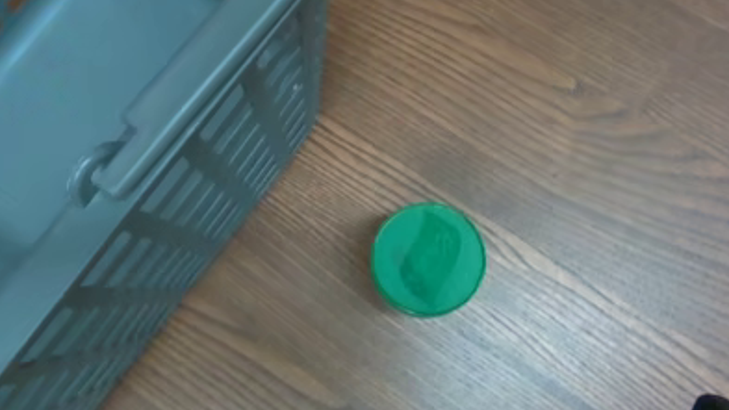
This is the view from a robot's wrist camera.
| camera-nearest of the spot at (x=436, y=227) and the spot at (x=208, y=273) | The spot at (x=436, y=227) |
| real distance the spot at (x=716, y=268) to the spot at (x=436, y=227) | 215 millimeters |
| nearer the camera, the spot at (x=115, y=312) or the spot at (x=384, y=327) | The spot at (x=115, y=312) |
| point-to-point distance the spot at (x=455, y=401)–the spot at (x=624, y=60) | 276 millimeters |
| camera range to the spot at (x=716, y=268) | 428 millimeters |
| sensor-to-spot at (x=624, y=60) distance | 459 millimeters |
